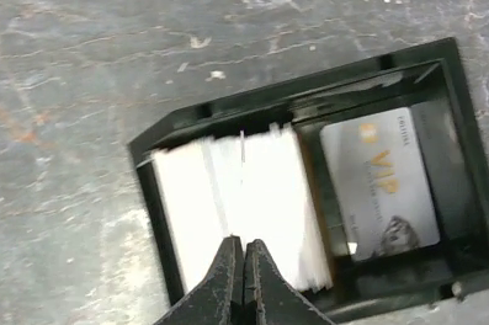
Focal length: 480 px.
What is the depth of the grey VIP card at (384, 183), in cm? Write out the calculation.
Actual size ≈ 5.6 cm
Edge pixels: (338, 195), (425, 173)
Size in the image = √((425 − 338)² + (195 − 173)²) = 90 px
Depth = focal length × actual size / size in the image = 480 × 5.6 / 90 = 29.9 cm
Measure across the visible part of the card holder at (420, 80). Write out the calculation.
Actual size ≈ 11.7 cm
Edge pixels: (289, 82), (352, 318)
Size in the image = √((352 − 289)² + (318 − 82)²) = 244 px
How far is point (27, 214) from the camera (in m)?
0.322
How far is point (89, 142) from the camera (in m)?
0.319
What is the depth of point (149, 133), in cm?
25.5
